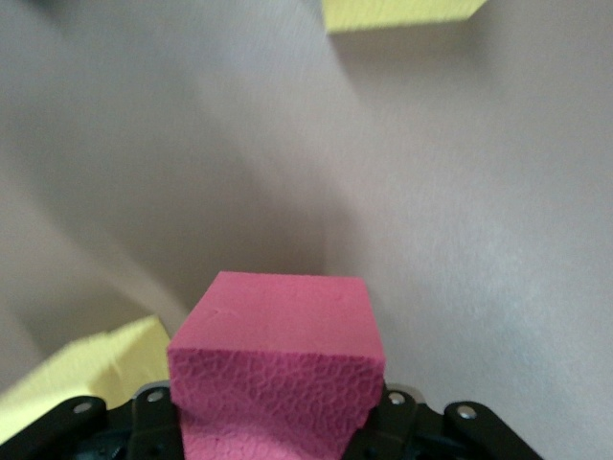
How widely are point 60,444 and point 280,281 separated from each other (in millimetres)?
85

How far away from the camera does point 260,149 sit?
17.2 centimetres

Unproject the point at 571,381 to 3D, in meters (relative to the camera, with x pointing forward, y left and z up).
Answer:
(0.191, -0.136, -0.077)

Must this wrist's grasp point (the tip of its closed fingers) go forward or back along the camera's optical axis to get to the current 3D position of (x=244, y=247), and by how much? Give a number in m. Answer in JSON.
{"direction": "forward", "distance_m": 0.021}

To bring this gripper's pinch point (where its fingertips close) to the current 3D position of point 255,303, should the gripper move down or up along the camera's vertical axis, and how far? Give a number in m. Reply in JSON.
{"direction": "up", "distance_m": 0.038}

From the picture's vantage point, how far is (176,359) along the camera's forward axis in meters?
0.104

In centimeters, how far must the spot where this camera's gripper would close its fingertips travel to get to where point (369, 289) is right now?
5.7

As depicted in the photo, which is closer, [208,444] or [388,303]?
[208,444]

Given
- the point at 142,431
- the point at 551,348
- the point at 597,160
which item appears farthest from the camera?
the point at 551,348

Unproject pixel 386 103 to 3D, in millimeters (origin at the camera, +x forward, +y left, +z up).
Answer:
(163, -34, 58)

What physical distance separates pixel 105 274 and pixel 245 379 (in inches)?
5.04

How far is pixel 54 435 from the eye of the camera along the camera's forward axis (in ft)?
0.306

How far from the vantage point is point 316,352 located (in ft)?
0.341

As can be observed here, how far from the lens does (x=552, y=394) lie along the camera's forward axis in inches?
7.62

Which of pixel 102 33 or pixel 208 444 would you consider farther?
pixel 102 33

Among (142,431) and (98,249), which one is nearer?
(142,431)

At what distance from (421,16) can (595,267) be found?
0.459 ft

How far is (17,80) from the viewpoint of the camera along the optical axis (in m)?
0.173

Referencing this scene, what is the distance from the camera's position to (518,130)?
16.2cm

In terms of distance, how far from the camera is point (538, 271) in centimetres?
17.7

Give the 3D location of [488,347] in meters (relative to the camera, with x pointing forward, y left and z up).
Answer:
(0.189, -0.092, -0.058)

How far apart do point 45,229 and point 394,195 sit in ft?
0.585

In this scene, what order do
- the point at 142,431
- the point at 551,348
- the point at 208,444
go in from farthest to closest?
the point at 551,348 → the point at 208,444 → the point at 142,431

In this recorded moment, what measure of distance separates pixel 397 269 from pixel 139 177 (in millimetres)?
134

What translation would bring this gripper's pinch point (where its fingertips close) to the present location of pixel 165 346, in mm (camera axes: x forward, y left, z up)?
(30, 66, 3)

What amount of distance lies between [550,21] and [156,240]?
201mm

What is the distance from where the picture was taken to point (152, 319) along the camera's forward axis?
0.197 m
